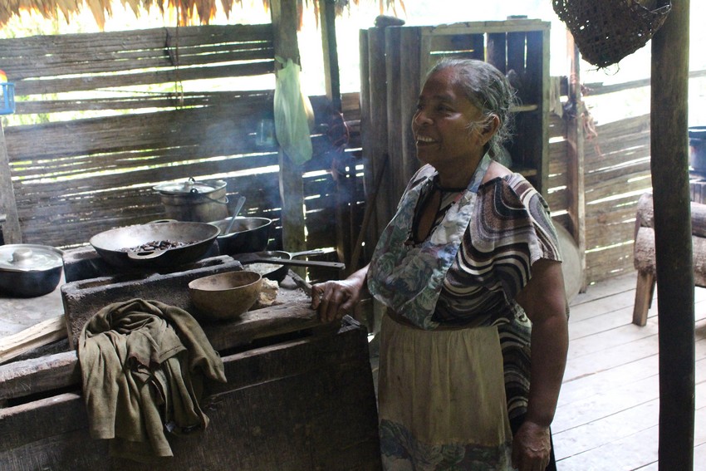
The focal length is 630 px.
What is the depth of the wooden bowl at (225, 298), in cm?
211.5
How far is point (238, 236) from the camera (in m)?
3.025
